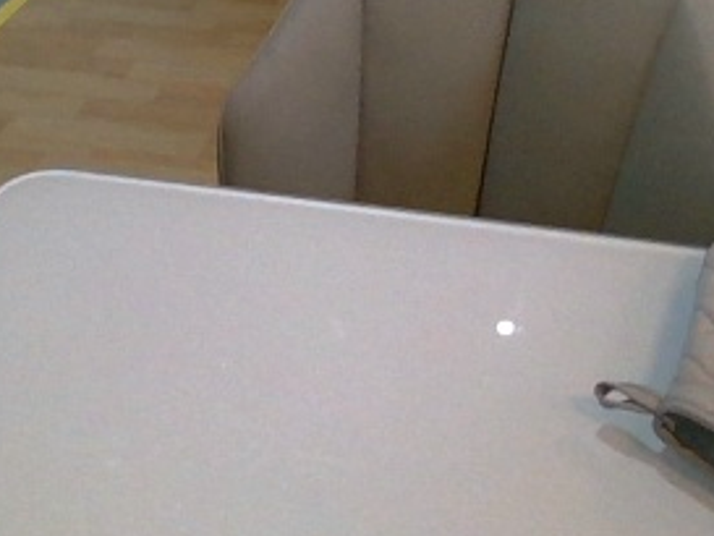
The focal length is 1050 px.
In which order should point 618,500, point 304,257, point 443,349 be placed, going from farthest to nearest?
point 304,257, point 443,349, point 618,500

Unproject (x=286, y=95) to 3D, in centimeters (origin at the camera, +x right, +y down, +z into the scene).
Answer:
(-5.8, -14.2, 84.8)

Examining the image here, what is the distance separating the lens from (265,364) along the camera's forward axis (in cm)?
66.0

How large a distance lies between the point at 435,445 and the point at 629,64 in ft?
1.249

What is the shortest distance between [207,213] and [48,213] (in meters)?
0.125

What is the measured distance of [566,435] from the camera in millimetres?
621

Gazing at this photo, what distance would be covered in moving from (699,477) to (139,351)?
1.108 feet

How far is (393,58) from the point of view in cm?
85.4

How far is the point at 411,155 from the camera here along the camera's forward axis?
0.883 metres

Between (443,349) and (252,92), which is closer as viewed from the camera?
(443,349)

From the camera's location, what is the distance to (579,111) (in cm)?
85.1

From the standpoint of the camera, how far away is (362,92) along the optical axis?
34.12 inches

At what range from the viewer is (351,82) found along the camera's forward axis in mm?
861

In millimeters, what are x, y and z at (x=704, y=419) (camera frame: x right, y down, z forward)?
(188, 82, 587)

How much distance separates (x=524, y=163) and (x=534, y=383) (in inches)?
10.63

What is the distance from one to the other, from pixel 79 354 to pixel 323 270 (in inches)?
7.77

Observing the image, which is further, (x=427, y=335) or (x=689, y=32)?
(x=689, y=32)

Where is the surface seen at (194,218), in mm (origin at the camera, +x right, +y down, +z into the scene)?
(-129, -40, 820)

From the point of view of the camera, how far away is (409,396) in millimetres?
643

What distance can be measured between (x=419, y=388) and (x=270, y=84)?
318 millimetres

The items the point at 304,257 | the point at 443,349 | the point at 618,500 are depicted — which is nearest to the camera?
the point at 618,500

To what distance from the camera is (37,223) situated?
0.784 metres

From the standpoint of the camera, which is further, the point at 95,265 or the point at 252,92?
the point at 252,92
